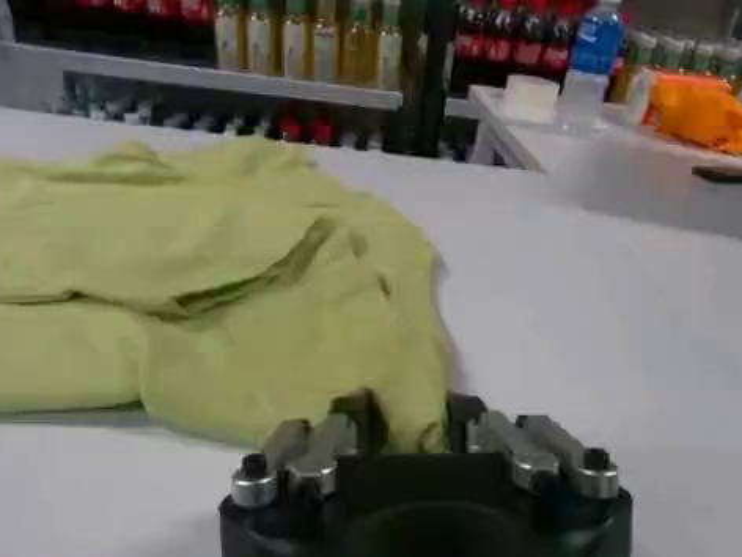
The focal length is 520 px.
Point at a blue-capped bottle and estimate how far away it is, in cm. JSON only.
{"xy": [601, 27], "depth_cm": 73.1}
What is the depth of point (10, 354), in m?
0.229
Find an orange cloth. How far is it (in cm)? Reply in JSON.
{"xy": [698, 114], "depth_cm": 84.7}
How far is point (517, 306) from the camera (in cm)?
33.4
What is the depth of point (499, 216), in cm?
46.6
